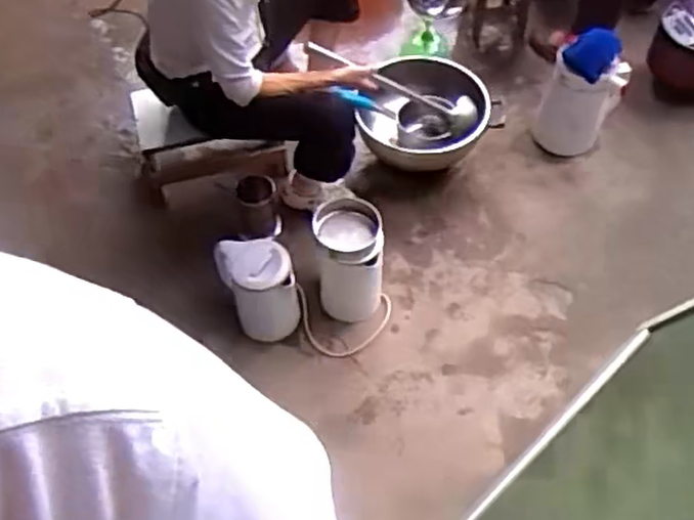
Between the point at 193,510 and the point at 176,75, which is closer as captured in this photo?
the point at 193,510

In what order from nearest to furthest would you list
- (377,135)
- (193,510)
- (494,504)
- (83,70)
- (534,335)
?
(193,510) < (494,504) < (534,335) < (377,135) < (83,70)

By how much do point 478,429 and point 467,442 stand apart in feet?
0.137

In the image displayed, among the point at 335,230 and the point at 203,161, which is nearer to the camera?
the point at 335,230

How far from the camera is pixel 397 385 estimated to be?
5.600ft

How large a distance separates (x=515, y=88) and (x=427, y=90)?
513 mm

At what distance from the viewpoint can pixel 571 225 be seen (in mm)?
1967

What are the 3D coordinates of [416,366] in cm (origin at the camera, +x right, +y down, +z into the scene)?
(16.3, 25.3, 172.4)

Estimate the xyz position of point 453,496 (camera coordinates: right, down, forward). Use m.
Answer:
(0.226, 0.500, 1.538)

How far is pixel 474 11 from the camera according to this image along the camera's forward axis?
7.915 feet

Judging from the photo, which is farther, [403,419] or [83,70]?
[83,70]

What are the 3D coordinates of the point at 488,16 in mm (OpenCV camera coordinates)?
(472, -810, 2430)

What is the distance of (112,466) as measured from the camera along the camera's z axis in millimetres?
186

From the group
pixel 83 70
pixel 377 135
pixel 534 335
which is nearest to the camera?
pixel 534 335

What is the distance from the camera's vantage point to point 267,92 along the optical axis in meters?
1.663

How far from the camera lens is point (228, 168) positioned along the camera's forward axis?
6.711 ft

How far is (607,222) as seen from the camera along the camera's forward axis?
6.501 ft

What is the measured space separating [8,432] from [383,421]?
1.534 meters

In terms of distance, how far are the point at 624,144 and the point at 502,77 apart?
458 mm

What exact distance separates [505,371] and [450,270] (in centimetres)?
32.2

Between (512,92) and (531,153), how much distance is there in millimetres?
296

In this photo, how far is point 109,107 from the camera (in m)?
2.098

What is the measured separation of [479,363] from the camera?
67.71 inches
